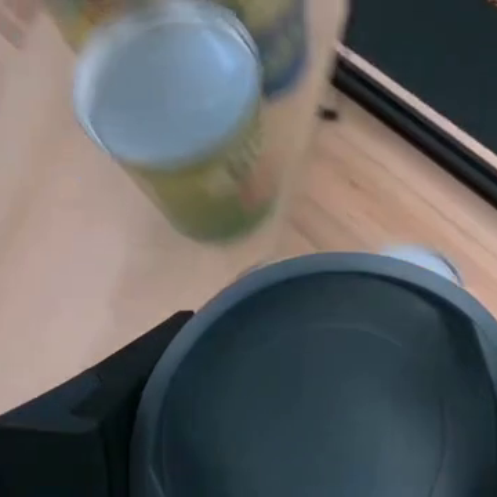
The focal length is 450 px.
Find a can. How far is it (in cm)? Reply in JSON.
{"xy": [167, 71], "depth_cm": 16.0}
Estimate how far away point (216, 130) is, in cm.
15.4
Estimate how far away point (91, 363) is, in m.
0.232
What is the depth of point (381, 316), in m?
0.079
